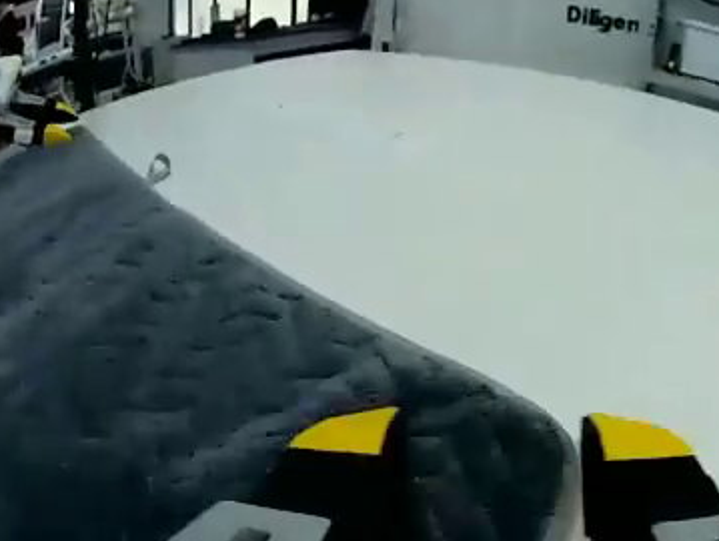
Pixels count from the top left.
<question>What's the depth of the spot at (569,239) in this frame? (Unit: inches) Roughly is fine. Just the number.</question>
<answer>8</answer>
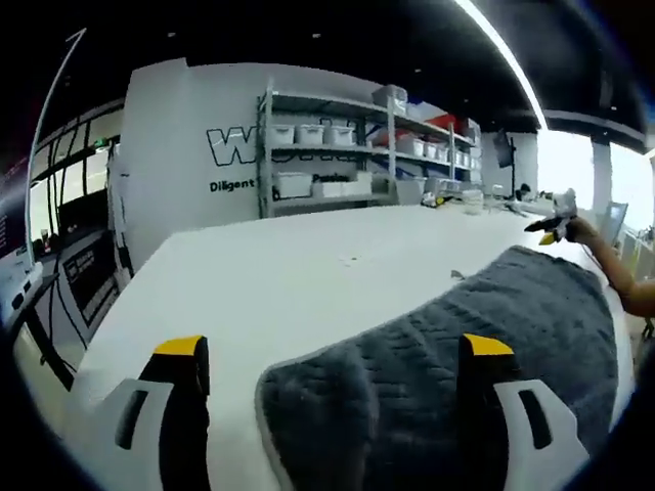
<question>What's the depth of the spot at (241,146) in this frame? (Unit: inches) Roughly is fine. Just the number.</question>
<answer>71</answer>
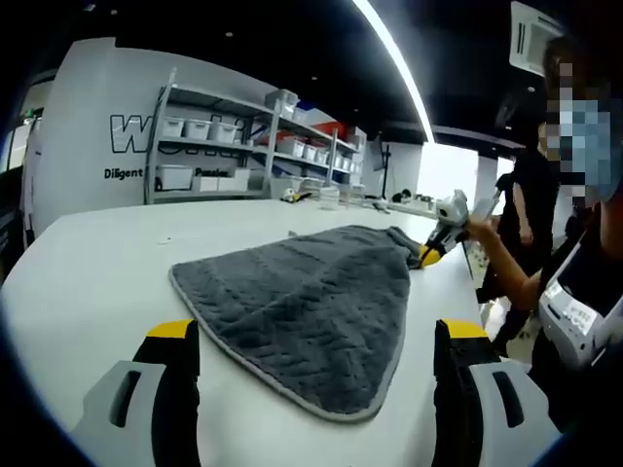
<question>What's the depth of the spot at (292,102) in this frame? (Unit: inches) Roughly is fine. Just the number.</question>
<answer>105</answer>
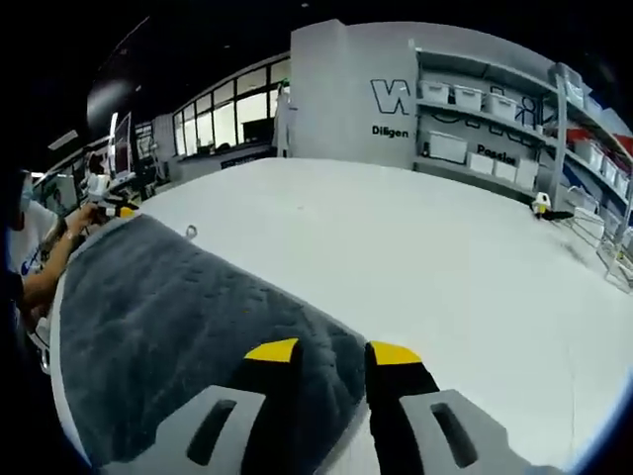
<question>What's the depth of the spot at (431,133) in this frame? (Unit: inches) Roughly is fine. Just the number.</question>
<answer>64</answer>
